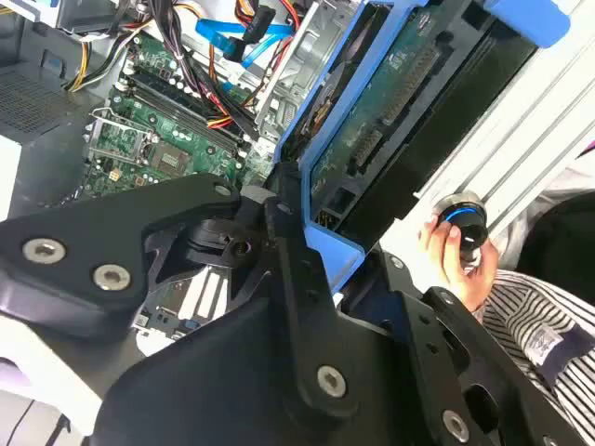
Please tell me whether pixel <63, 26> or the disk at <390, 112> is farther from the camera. Pixel <63, 26>.
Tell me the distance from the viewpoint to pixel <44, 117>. 0.349 metres.
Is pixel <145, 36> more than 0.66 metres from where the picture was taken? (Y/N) N.
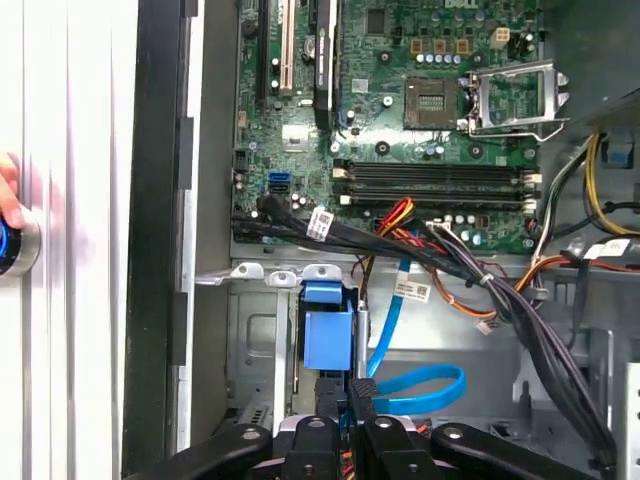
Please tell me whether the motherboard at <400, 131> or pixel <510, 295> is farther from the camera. The motherboard at <400, 131>.
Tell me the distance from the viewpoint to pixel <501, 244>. 0.317 metres.
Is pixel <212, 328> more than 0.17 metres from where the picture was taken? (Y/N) Y.
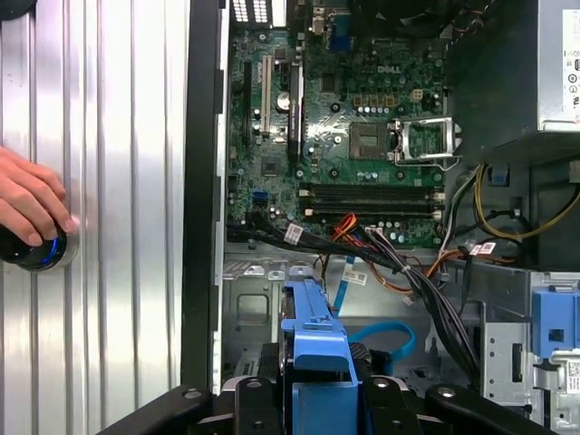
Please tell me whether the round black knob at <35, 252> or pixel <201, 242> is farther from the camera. The round black knob at <35, 252>.
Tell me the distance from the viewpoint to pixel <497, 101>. 0.319 metres.
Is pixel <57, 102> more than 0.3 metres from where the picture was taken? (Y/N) Y.
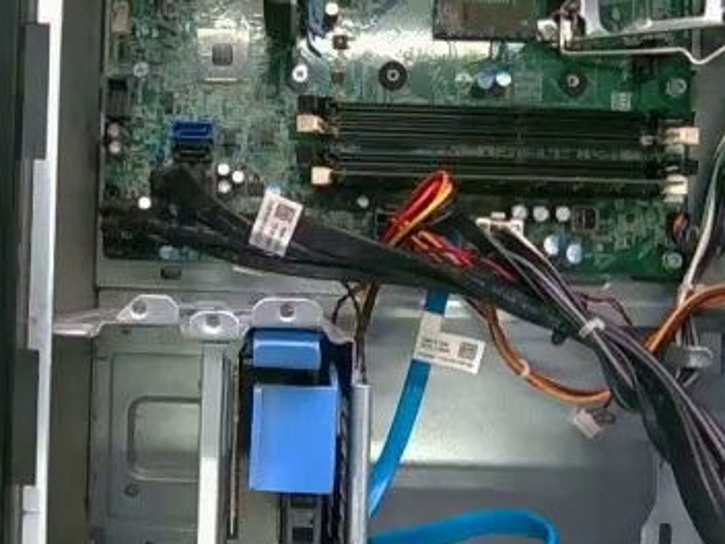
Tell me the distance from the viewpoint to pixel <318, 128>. 0.324 metres.
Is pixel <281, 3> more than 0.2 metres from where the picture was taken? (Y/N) Y.
